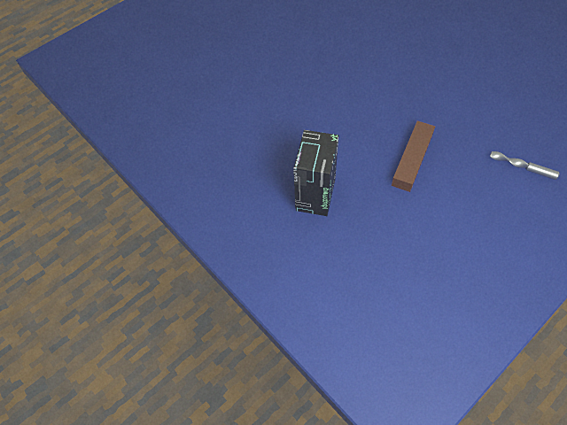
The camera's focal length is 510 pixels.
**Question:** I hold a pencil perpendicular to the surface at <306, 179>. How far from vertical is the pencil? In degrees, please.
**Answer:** 90 degrees

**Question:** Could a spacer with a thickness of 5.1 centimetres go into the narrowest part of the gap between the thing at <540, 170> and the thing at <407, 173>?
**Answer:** yes

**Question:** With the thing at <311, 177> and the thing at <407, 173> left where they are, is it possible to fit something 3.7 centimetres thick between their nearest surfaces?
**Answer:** yes

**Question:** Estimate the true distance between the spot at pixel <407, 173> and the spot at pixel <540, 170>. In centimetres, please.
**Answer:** 16.3 centimetres

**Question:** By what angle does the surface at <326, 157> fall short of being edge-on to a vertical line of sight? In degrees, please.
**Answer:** 90 degrees

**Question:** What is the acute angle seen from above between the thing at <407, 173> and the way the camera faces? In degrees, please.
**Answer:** 28 degrees

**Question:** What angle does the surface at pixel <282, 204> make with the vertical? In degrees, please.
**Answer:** 90 degrees

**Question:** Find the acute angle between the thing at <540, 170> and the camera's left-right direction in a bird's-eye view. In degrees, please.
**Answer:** 26 degrees

